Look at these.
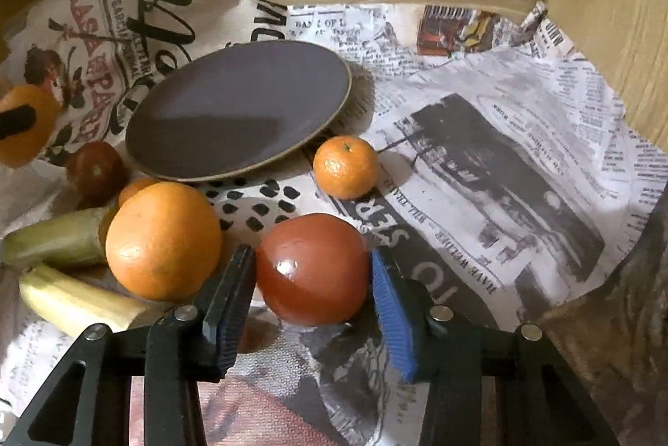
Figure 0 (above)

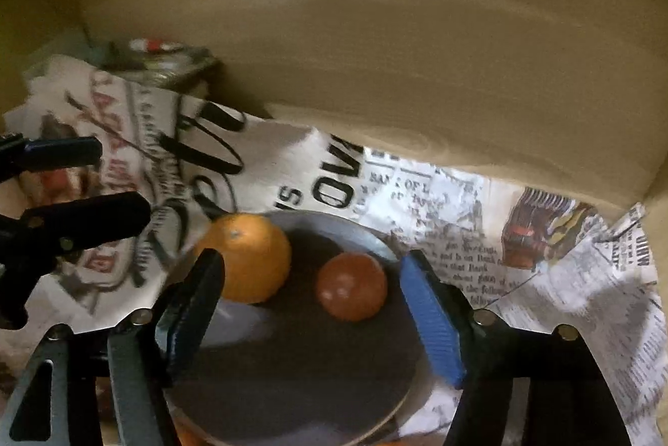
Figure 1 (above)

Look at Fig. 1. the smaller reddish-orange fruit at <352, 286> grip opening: 4.8 cm
